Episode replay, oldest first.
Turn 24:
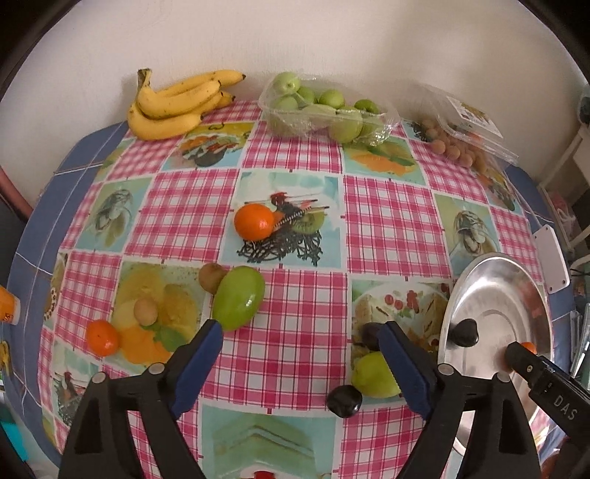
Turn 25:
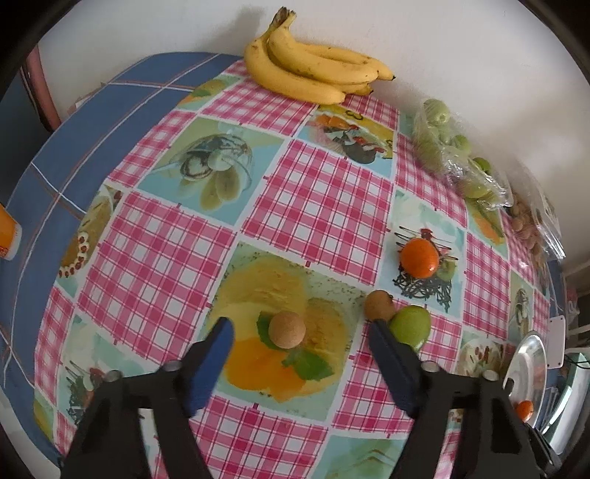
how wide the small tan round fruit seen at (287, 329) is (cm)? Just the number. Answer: 2.4
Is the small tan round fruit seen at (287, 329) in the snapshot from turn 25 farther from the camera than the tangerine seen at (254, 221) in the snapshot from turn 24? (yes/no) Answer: No.
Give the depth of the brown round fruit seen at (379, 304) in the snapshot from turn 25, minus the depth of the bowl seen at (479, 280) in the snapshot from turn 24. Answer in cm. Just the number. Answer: -3.5
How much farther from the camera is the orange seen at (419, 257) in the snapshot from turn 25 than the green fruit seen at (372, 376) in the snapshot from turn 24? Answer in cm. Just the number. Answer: 3.5
